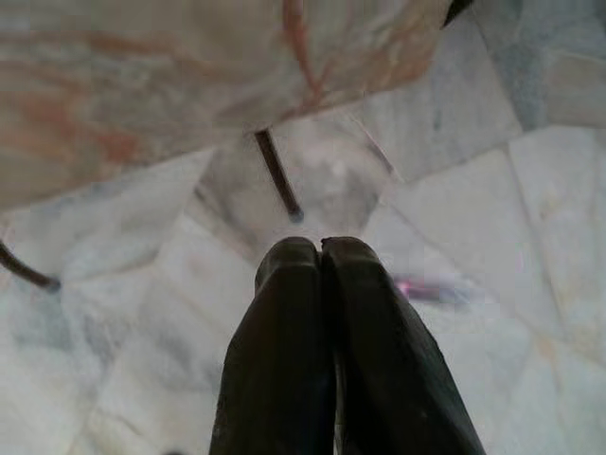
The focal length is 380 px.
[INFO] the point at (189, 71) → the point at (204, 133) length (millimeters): 105
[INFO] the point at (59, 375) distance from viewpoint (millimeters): 685
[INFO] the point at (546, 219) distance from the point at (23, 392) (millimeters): 996
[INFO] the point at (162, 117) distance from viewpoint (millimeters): 373
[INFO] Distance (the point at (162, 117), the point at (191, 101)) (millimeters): 35
